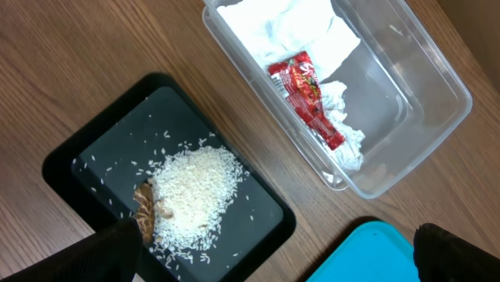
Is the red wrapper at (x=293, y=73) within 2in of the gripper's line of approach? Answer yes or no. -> Yes
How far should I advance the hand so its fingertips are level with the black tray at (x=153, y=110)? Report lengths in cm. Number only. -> 29
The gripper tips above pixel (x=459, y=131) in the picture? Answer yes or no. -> No
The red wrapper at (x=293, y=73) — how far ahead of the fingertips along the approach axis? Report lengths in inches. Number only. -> 12
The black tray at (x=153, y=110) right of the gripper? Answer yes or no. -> No
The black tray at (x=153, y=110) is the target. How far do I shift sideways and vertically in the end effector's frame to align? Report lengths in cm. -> left: 17, down: 7
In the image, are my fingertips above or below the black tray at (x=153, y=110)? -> Below
